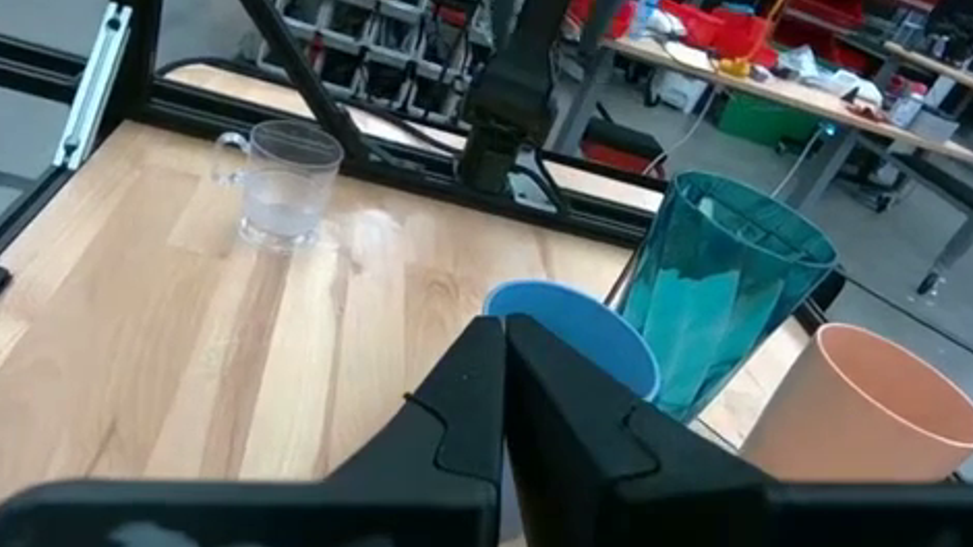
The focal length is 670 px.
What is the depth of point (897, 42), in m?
3.891
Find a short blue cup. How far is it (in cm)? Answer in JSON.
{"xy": [584, 324], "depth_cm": 32.2}
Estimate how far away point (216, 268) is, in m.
0.492
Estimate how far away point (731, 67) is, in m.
2.315
